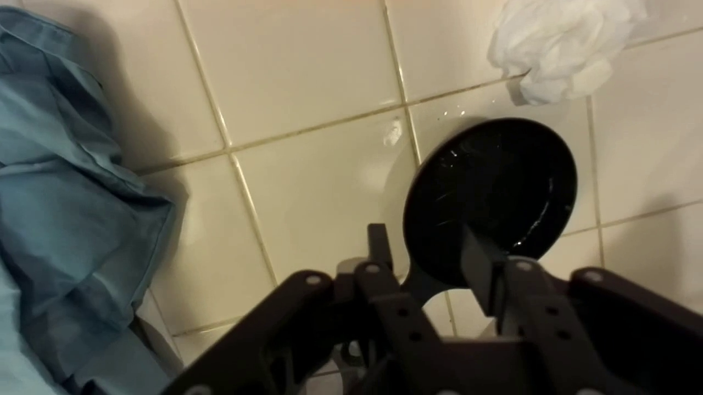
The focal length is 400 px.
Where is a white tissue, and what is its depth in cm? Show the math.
Position in the image: (560, 39)
Edge pixels: (490, 52), (618, 52)
Size in pixels = 618 − 490 = 128 px
True size ≈ 7.3 cm
Distance from the camera = focal length × true size / size in pixels = 400 × 7.3 / 128 = 22.8 cm
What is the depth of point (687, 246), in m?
0.290
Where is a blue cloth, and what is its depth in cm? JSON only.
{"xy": [86, 223], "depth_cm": 20.1}
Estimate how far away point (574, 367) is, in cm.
7.6
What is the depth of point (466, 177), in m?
0.239
